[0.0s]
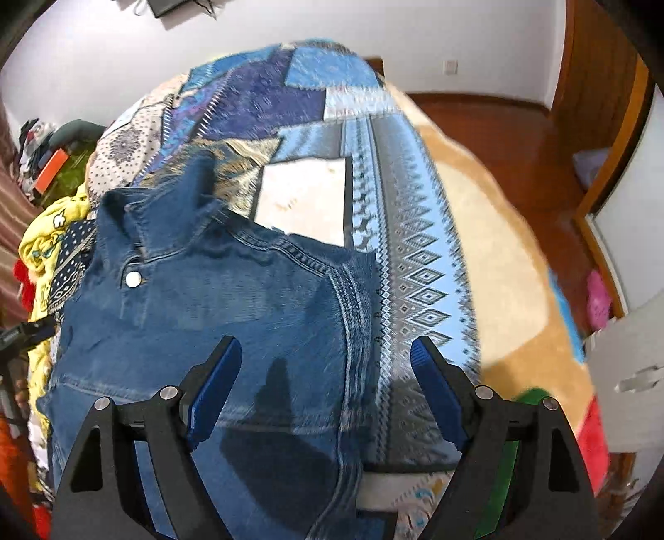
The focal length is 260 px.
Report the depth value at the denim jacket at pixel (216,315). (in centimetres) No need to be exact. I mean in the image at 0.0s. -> 19 cm
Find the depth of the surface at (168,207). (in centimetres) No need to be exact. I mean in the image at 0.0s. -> 22 cm
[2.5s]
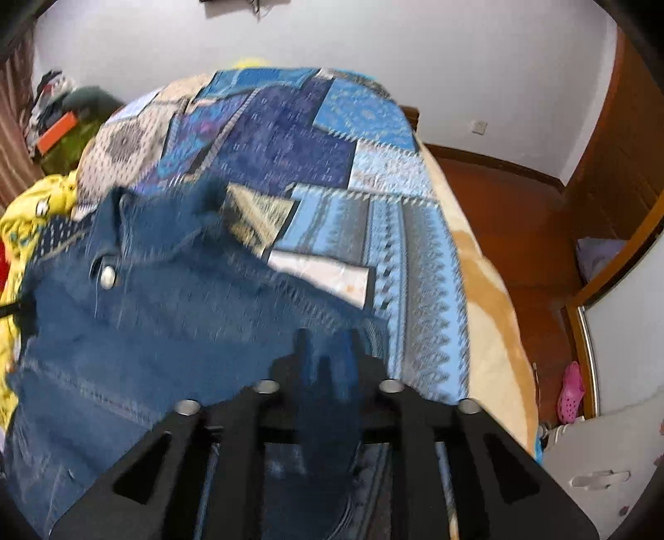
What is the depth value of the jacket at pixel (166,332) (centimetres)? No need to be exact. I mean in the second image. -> 17 cm
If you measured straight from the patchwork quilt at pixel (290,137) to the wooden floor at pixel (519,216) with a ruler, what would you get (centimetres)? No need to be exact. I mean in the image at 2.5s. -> 131 cm
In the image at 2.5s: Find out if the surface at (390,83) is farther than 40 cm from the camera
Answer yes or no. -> yes
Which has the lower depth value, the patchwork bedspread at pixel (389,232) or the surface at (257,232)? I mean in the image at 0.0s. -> the patchwork bedspread at pixel (389,232)
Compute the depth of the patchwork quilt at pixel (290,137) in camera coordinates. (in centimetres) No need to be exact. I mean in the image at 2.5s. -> 37 cm
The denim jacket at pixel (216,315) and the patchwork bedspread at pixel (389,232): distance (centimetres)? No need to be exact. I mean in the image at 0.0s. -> 15 cm
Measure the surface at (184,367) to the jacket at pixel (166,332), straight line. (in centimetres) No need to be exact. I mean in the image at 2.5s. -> 3 cm
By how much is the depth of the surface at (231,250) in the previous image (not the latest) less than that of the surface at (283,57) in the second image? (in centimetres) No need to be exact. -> 70 cm
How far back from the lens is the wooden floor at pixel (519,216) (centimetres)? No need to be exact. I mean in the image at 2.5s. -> 106 cm
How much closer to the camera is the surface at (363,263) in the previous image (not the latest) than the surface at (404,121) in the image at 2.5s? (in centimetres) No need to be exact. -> 31 cm
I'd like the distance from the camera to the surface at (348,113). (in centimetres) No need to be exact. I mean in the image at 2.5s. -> 42 cm
